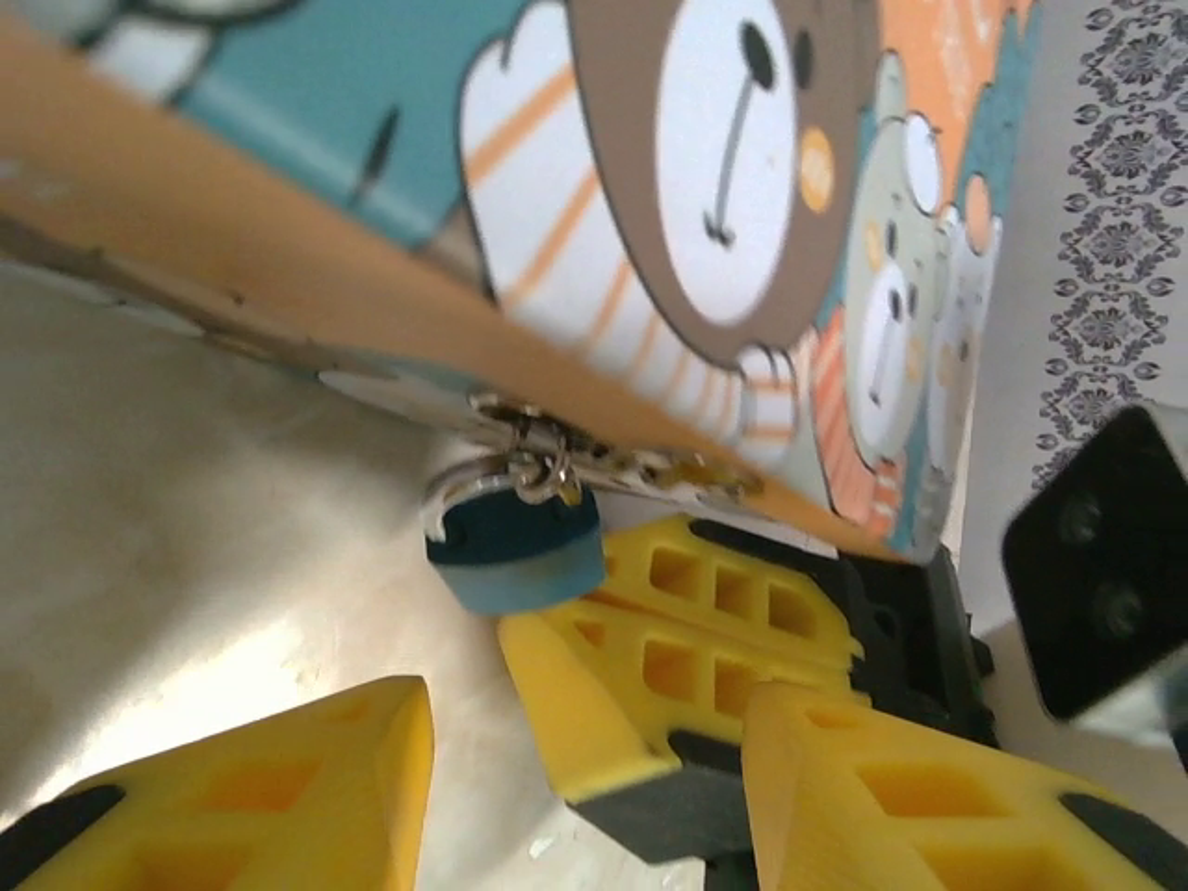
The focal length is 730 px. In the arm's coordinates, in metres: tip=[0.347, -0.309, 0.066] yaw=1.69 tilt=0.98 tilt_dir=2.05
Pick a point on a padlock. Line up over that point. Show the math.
Padlock: pixel (515, 548)
Where the gripper would land: (352, 628)
Gap right in the picture ≈ 0.004 m
Gap up in the picture ≈ 0.019 m
Picture right, in the arm's axes = (cos(yaw), sin(yaw)) = (cos(1.69), sin(1.69)) = (-0.119, 0.993)
Picture up, in the arm's axes = (-sin(yaw), cos(yaw)) = (-0.993, -0.119)
Move = gap right × picture right + gap up × picture up = 0.004 × (-0.119, 0.993) + 0.019 × (-0.993, -0.119) = (-0.019, 0.002) m
Target = tip + move = (0.347, -0.309) + (-0.019, 0.002) = (0.328, -0.307) m
Length of the move = √((-0.019)² + 0.002²) = 0.019 m
Lined up before the move (within 0.02 m)? 0.019 < 0.02, so yes
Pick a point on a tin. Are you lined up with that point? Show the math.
Tin: pixel (743, 186)
Where the gripper would land: (352, 628)
Gap right in the picture ≈ -0.012 m, after correcting for the viewing angle (in raw pixels, the point is right of the landing spot)
Gap up in the picture ≈ 0.061 m
Picture right, in the arm's axes = (cos(yaw), sin(yaw)) = (cos(1.69), sin(1.69)) = (-0.119, 0.993)
Picture up, in the arm's axes = (-sin(yaw), cos(yaw)) = (-0.993, -0.119)
Move = gap right × picture right + gap up × picture up = -0.012 × (-0.119, 0.993) + 0.061 × (-0.993, -0.119) = (-0.059, -0.019) m
Target = tip + move = (0.347, -0.309) + (-0.059, -0.019) = (0.288, -0.328) m
Length of the move = √((-0.059)² + (-0.019)²) = 0.062 m
Lined up (within 0.02 m)? 0.062 ≥ 0.02, so no
